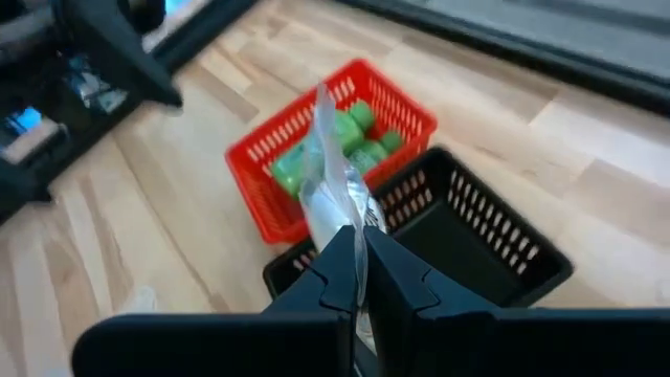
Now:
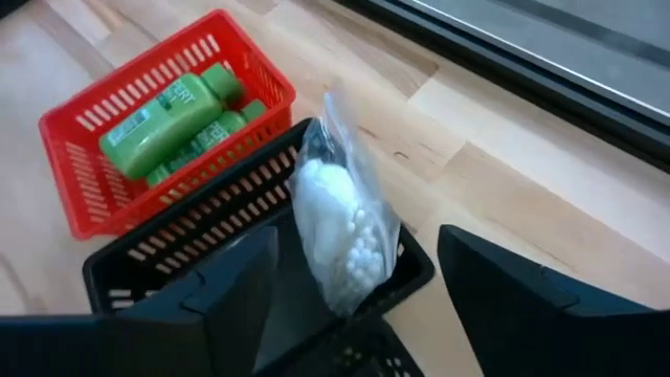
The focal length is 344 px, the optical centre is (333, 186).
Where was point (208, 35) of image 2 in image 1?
[348, 78]
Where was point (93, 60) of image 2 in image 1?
[240, 104]
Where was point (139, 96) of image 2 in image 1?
[292, 132]
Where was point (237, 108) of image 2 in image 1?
[375, 137]
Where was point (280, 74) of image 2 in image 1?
[421, 108]
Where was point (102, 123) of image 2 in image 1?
[263, 154]
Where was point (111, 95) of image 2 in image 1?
[273, 132]
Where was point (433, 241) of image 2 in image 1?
[571, 248]
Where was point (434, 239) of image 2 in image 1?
[572, 247]
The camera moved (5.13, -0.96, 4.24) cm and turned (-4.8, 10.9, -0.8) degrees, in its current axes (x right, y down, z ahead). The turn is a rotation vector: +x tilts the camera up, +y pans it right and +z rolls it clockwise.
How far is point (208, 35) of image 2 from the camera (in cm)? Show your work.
Same point in image 1: (348, 78)
Lens distortion: small
Without the rotation = (348, 78) rotated by (4.8, -10.9, 0.8) degrees = (283, 44)
Shift in x = 283 - 208 = 75 px
Pixels from centre = 283 - 333 = -50 px
Depth = (focal length * move right - pixels from centre * move ahead) / shift = (344 * 5.13 - (-50) * 4.24) / 75 = (1764.72 - (-212)) / 75 = 1976.72 / 75 = 26.4 cm
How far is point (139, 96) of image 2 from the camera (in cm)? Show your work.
Same point in image 1: (292, 132)
Lens distortion: small
Without the rotation = (292, 132) rotated by (4.8, -10.9, 0.8) degrees = (223, 98)
Shift in x = 223 - 139 = 84 px
Pixels from centre = 223 - 333 = -110 px
Depth = (focal length * move right - pixels from centre * move ahead) / shift = (344 * 5.13 - (-110) * 4.24) / 84 = (1764.72 - (-466.4)) / 84 = 2231.12 / 84 = 26.6 cm
